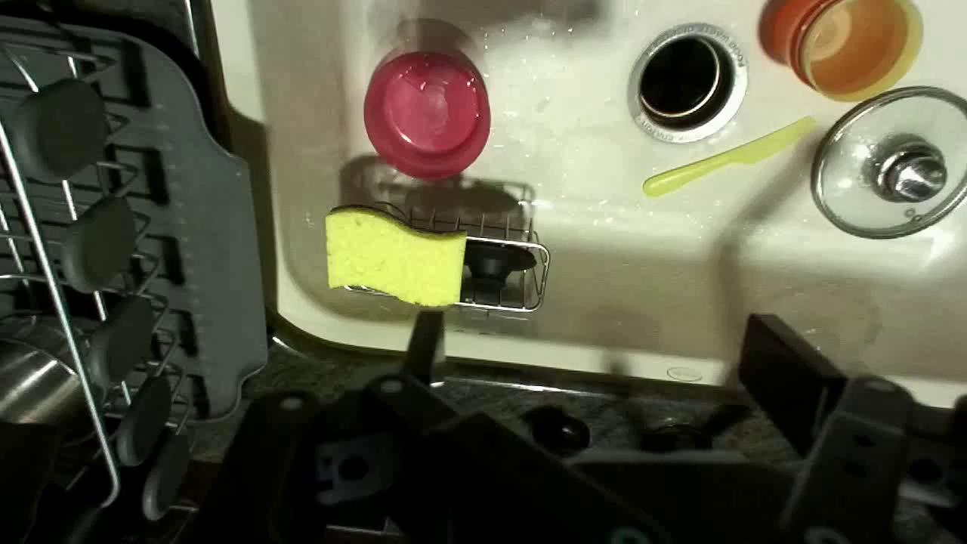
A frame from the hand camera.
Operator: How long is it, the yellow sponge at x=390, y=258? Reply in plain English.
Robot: The object referred to as the yellow sponge at x=390, y=258 is roughly 0.115 m long.
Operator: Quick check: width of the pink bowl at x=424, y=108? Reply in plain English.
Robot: The width across the pink bowl at x=424, y=108 works out to 0.122 m.
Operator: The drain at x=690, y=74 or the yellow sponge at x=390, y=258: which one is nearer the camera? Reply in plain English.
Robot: Of the drain at x=690, y=74 and the yellow sponge at x=390, y=258, nearest the camera position is the yellow sponge.
